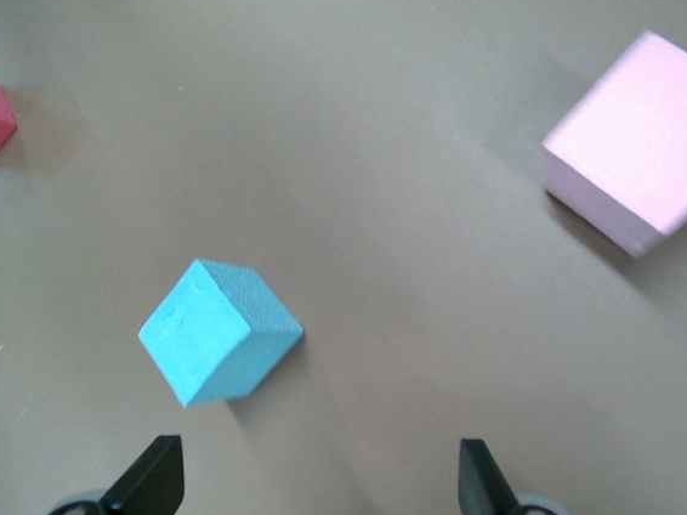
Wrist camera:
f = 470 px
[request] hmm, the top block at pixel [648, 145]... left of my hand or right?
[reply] Right
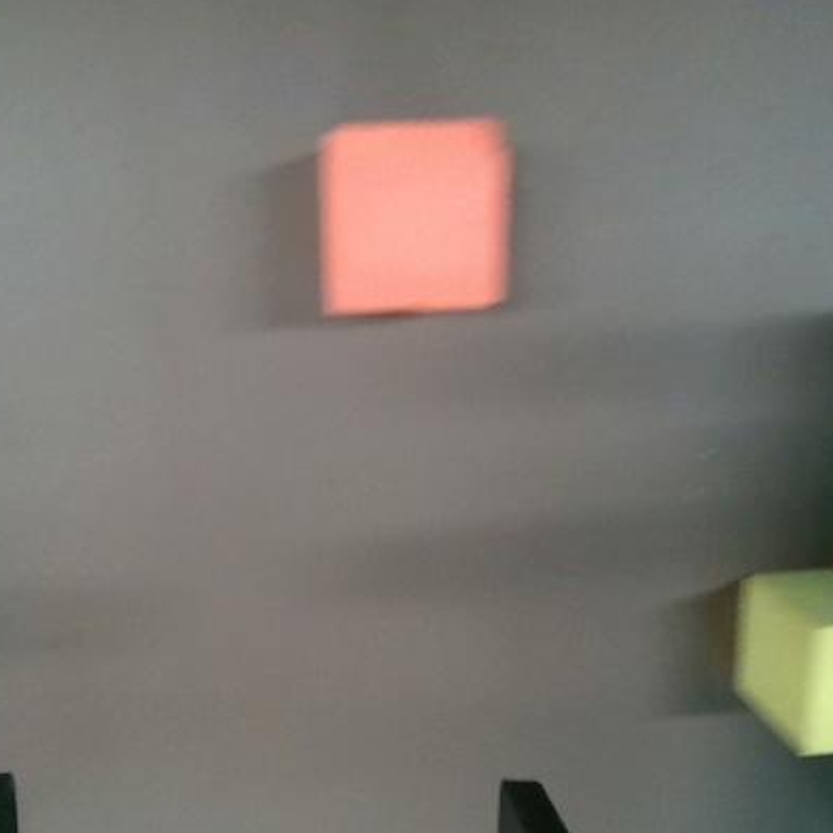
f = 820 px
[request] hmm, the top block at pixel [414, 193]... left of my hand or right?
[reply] Right
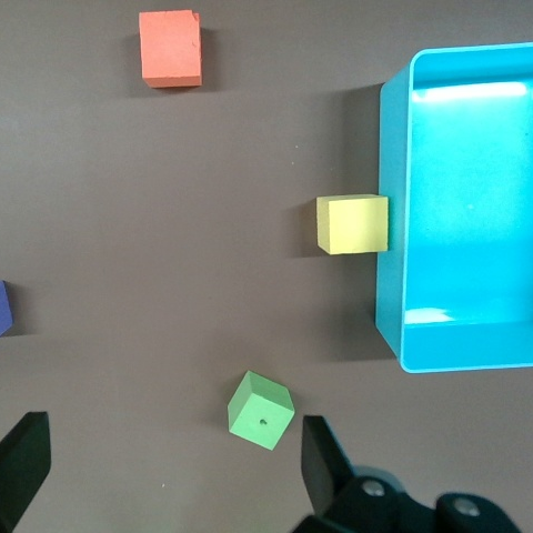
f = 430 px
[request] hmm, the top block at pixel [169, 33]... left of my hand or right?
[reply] Left
